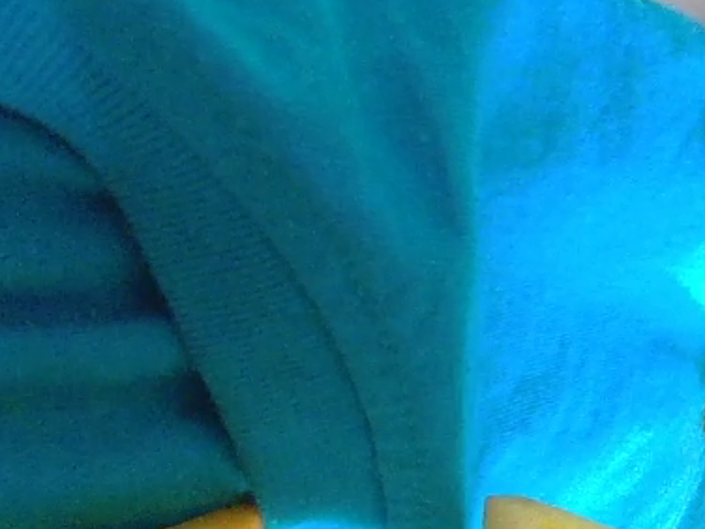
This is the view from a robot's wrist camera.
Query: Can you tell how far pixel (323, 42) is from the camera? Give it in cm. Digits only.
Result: 7.5
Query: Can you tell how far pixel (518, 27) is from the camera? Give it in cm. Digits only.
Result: 9.1
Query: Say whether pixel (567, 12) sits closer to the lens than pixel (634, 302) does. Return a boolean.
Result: true
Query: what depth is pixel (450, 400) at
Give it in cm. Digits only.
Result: 9.2
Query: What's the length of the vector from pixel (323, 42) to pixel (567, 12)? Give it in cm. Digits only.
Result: 3.9
